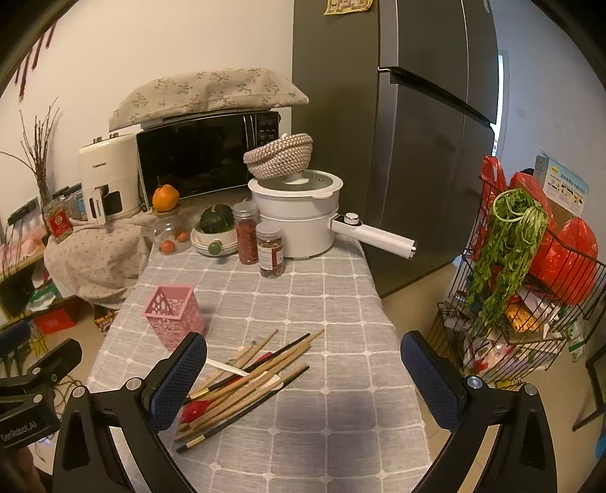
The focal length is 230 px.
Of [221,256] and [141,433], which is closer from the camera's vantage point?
[141,433]

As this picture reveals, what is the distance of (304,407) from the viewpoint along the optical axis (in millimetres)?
293

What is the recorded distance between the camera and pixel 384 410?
0.280 metres

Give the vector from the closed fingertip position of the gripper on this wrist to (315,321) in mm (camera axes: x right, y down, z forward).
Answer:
(19, 66, 304)

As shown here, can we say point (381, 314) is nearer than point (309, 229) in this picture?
Yes

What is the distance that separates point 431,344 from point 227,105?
93.0cm

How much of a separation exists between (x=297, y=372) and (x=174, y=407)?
11.67 inches

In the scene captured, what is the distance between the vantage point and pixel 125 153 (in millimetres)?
521

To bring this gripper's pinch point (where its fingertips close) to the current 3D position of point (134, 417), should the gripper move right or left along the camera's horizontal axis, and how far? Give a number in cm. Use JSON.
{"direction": "left", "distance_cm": 5.3}

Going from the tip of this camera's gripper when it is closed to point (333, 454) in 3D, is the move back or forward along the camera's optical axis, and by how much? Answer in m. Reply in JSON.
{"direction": "forward", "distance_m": 0.101}

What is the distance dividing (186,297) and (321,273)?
1.016 ft

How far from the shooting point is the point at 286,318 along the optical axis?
17.21 inches

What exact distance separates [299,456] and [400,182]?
2.190ft

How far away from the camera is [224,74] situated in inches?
18.13

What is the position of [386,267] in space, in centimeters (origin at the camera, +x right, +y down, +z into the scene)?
(29.4, 0.4, 81.0)

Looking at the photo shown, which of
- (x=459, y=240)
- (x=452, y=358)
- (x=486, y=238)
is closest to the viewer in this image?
(x=486, y=238)

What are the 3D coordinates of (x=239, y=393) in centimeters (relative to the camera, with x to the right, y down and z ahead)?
(-9.5, 18.4, 29.5)

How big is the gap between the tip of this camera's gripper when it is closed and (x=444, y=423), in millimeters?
88

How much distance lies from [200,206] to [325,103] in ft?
1.846

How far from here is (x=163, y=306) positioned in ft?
1.163

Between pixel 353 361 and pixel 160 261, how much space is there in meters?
0.558

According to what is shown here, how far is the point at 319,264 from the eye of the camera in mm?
571

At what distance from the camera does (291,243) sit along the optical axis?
54.8 cm

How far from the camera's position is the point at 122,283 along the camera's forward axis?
63.9 centimetres

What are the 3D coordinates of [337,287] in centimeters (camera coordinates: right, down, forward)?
(7.1, 4.5, 50.9)

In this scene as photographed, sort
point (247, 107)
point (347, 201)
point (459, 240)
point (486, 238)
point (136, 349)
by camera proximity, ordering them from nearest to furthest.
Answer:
point (136, 349) < point (486, 238) < point (247, 107) < point (347, 201) < point (459, 240)

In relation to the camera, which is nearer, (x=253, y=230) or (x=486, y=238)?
(x=486, y=238)
